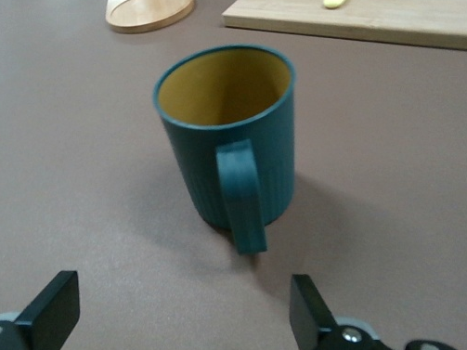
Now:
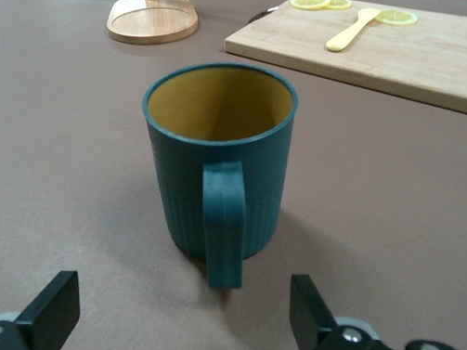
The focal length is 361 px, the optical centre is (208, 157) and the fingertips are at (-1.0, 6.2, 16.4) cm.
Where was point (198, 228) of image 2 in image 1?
[221, 203]
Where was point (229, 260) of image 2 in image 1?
[252, 228]
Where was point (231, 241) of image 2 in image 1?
[250, 212]
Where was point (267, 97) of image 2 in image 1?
[267, 72]
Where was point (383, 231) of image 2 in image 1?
[397, 181]
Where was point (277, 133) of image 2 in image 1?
[279, 107]
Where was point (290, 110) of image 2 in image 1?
[288, 83]
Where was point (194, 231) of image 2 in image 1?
[218, 206]
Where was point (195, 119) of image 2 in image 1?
[203, 104]
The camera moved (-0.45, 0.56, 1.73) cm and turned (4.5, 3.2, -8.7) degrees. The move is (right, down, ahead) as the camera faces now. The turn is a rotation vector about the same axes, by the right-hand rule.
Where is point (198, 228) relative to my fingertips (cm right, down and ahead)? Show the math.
Same point in image 1: (221, 203)
Lens distortion: small
Without the rotation = (221, 203) rotated by (-4.5, -3.2, 8.7) degrees = (192, 232)
Parallax in x = 192 - 198 = -6 px, too small to triangulate
Depth by eye ≈ 20.1 cm
Right of the camera = (x - centre x) · depth / focal length = (198 - 208) · 20.1 / 361 = -0.6 cm
Down from the camera = (y - centre y) · depth / focal length = (228 - 157) · 20.1 / 361 = 4.0 cm
Offset = (right, down, depth) - fingertips = (-0.6, 4.0, 20.1) - (-1.0, 6.2, 16.4) = (0.4, -2.2, 3.7) cm
Between the fingers? no
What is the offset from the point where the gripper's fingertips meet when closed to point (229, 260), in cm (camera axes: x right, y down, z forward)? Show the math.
Same point in image 1: (252, 228)
Lens distortion: small
Without the rotation = (252, 228) rotated by (-4.5, -3.2, 8.7) degrees = (219, 262)
Parallax in x = 219 - 229 = -10 px
Pixels from centre = 219 - 208 = 11 px
Depth = (focal length · move right - pixels from centre · move ahead) / parallax = (361 · (-0.45) - 11 · 1.73) / (-10) = (-162.45 - 19.03) / (-10) = -181.48 / (-10) = 18.1 cm
Right of the camera = (x - centre x) · depth / focal length = (229 - 208) · 18.1 / 361 = 1.1 cm
Down from the camera = (y - centre y) · depth / focal length = (260 - 157) · 18.1 / 361 = 5.2 cm
Offset = (right, down, depth) - fingertips = (1.1, 5.2, 18.1) - (-1.0, 6.2, 16.4) = (2.1, -1.0, 1.7) cm
Between the fingers? no
